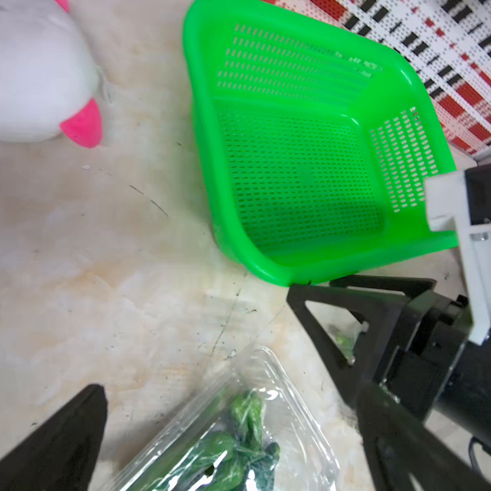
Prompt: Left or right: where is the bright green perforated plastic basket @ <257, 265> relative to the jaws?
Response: right

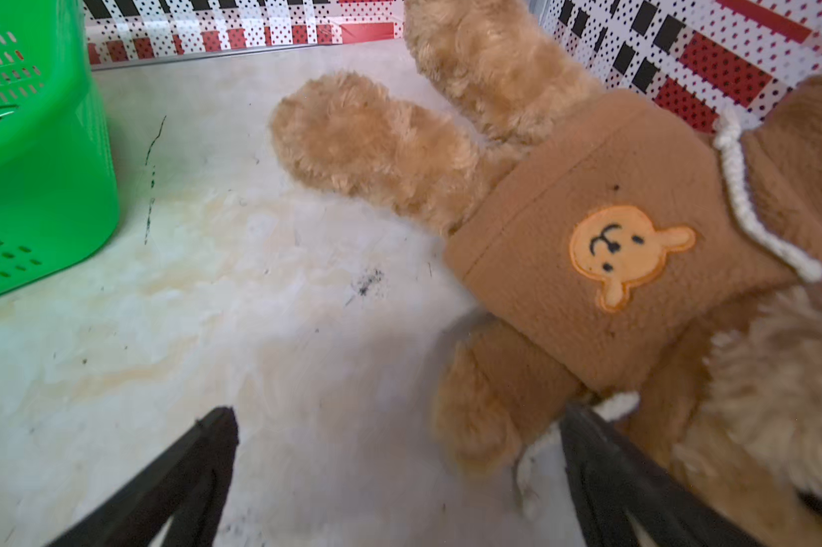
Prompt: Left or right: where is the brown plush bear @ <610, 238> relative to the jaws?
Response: right

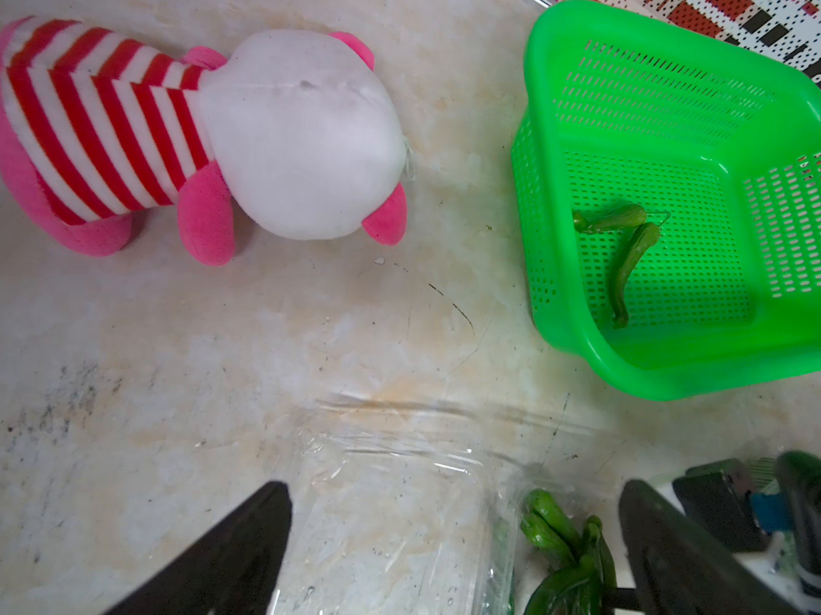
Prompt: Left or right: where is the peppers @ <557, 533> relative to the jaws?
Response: right

